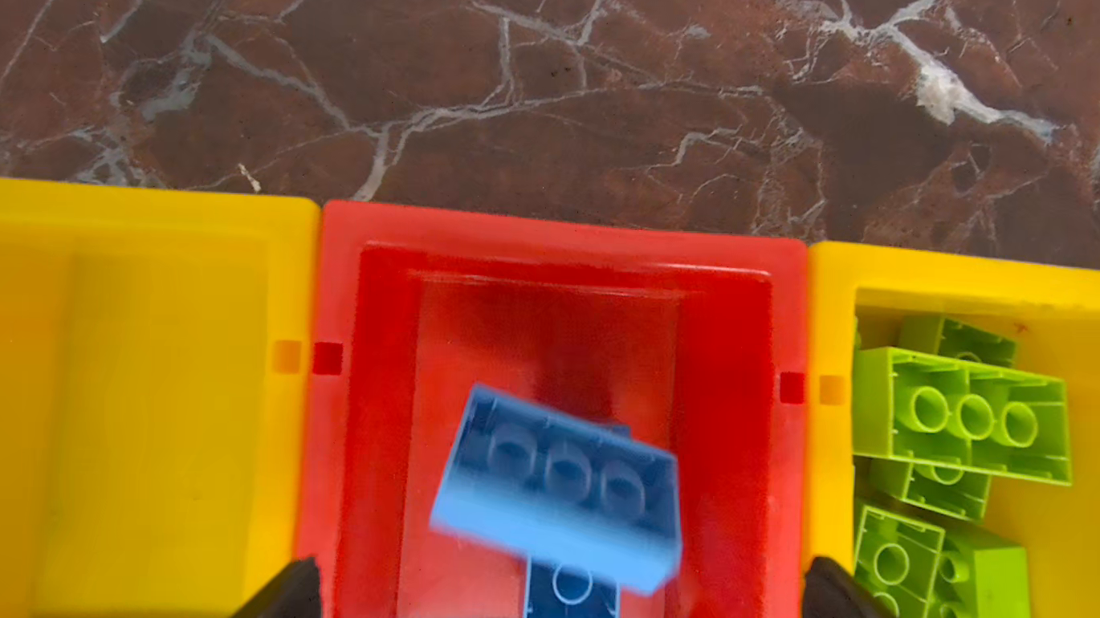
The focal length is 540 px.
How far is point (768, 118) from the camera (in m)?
0.220
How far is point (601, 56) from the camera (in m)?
0.216
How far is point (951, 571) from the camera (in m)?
0.188
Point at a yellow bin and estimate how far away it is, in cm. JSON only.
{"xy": [50, 345], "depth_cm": 18.4}
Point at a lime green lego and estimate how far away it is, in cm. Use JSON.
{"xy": [939, 409], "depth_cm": 17.0}
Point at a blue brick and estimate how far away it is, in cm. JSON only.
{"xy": [554, 489], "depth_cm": 14.3}
